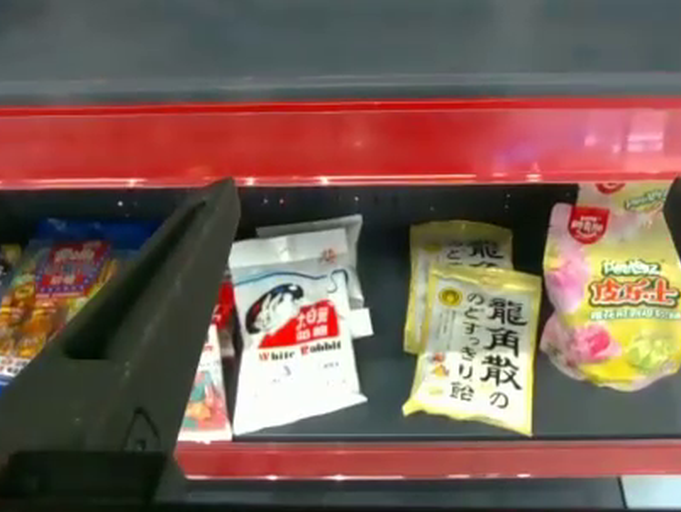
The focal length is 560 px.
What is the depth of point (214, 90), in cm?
25.8
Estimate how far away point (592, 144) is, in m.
0.26
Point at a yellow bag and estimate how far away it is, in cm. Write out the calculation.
Pixel: (473, 363)
Opposite edges: (427, 337), (534, 355)
Size in pixels = sqrt((534 - 427)**2 + (355 - 337)**2) = 109 px
Actual size ~ 11.7 cm
Depth = focal length * actual size / size in pixels = 560 * 11.7 / 109 = 60.1 cm
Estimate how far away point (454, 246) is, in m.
0.71
